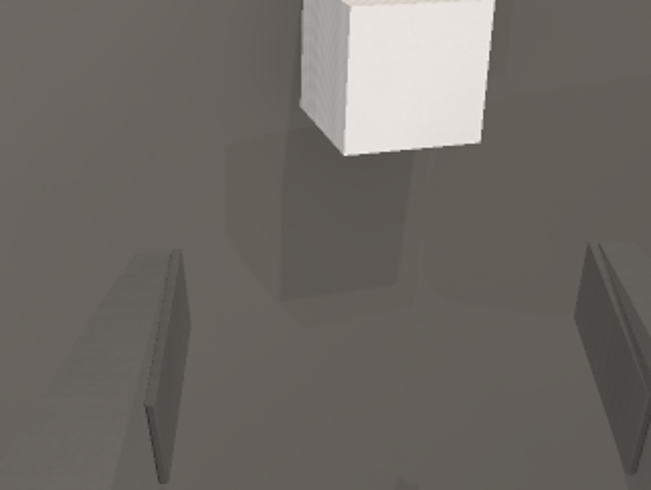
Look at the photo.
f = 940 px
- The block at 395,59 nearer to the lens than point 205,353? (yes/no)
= Yes
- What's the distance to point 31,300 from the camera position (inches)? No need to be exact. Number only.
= 7
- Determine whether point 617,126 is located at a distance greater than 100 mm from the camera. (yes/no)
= Yes
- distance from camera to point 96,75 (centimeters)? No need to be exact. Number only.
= 16
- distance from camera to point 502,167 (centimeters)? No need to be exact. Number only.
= 20
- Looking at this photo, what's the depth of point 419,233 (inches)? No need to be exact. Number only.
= 8
